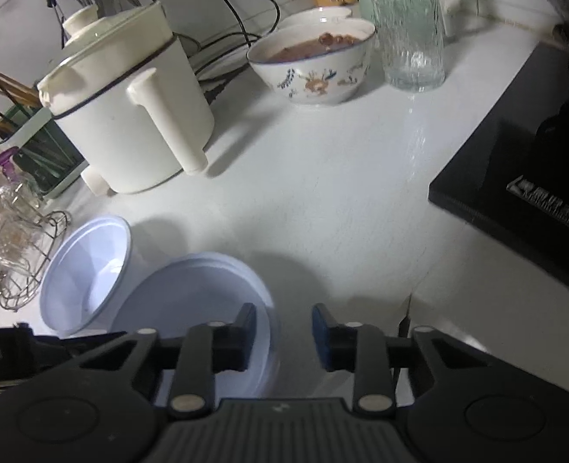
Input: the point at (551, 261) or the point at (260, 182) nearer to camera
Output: the point at (551, 261)
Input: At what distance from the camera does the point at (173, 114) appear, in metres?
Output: 0.253 meters
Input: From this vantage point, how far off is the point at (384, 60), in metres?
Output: 0.328 meters
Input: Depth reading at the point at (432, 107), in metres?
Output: 0.299 meters
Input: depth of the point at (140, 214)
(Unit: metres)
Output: 0.324 meters
